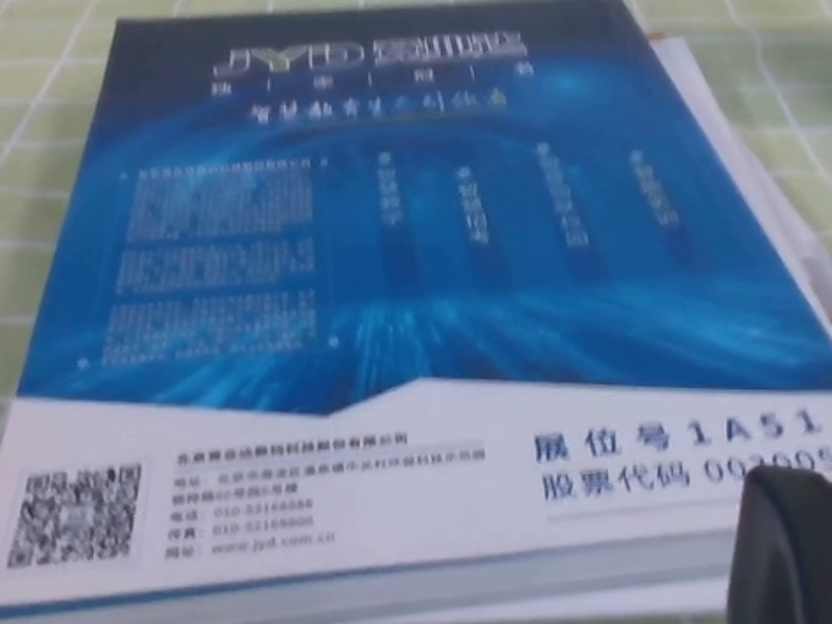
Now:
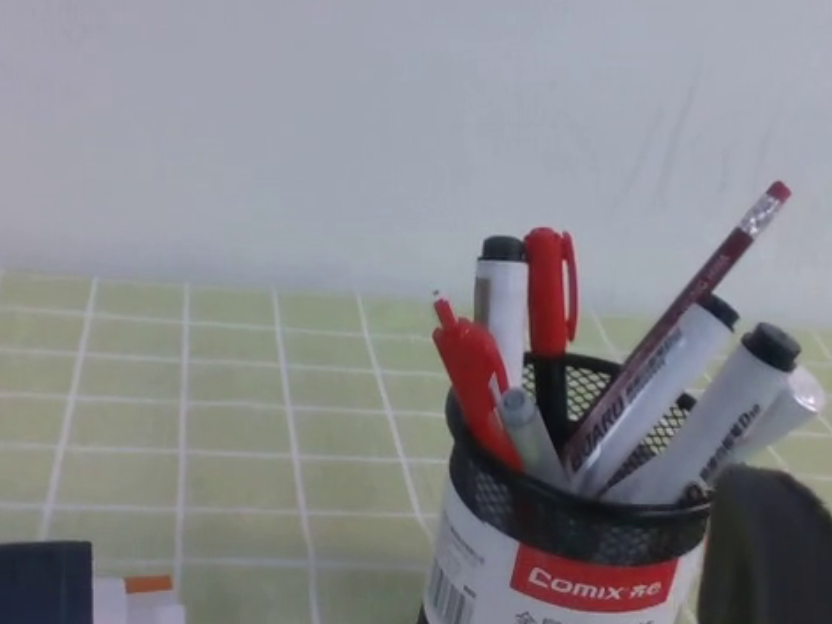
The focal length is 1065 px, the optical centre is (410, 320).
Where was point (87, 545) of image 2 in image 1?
[613, 0]
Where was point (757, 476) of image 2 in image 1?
on the gripper
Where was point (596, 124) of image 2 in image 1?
out of view
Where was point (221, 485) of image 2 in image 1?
[668, 7]
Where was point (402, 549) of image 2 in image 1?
[824, 36]
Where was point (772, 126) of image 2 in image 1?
out of view
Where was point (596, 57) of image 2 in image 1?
out of view
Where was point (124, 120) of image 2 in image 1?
out of view
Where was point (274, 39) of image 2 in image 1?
out of view
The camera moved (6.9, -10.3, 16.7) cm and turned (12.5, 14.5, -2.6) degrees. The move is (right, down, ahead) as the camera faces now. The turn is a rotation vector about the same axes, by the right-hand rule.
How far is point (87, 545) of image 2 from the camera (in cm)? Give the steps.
Same point in image 1: (613, 0)
Lens distortion: small
Corrected for the turn = (613, 0) rotated by (-12.5, -14.5, 2.6) degrees = (346, 248)
Parallax in y = 248 − 545 = -297 px
Pixels from centre = 248 − 320 = -72 px
Depth = (focal length × move down − pixels from centre × move ahead) ÷ parallax = (1065 × (-10.3) − (-72) × 16.7) ÷ (-297) = (-10969.5 − (-1202.4)) ÷ (-297) = -9767.1 ÷ (-297) = 32.9 cm
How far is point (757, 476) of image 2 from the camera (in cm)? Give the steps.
Same point in image 1: it moves with the camera, so can't triangulate
Depth ≈ 10.5 cm
